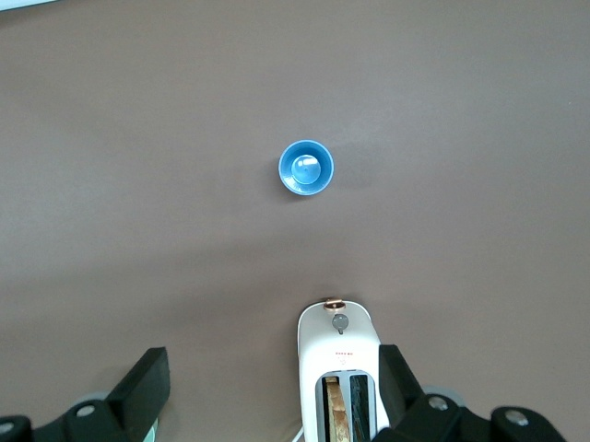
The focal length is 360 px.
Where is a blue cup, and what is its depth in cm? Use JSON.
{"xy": [306, 163], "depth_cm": 60.5}
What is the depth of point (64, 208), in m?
0.66
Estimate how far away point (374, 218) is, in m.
0.65
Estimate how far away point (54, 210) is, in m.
0.67
